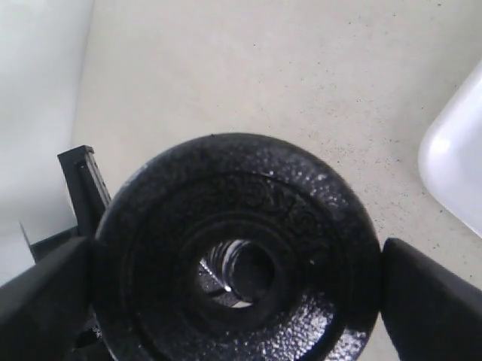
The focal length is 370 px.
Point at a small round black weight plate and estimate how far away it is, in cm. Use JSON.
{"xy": [254, 191], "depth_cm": 9.4}
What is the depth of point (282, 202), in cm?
9.4
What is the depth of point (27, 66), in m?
0.671
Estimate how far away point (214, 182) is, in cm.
9.4
